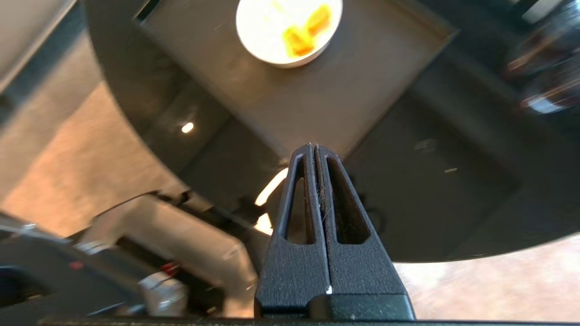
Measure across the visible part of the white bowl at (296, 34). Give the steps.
Real size ≈ 11.4 cm
Edges: (238, 34), (333, 34)
Size in the image = 333 - 238 = 95 px
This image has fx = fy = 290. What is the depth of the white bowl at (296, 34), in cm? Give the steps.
Distance from the camera = focal length * real size / size in the image = 290 * 11.4 / 95 = 34.8 cm
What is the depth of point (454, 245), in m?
0.34
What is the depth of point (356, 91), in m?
0.36
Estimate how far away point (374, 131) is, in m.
0.36
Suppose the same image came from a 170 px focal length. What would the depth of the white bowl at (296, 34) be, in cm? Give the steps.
Distance from the camera = focal length * real size / size in the image = 170 * 11.4 / 95 = 20.4 cm
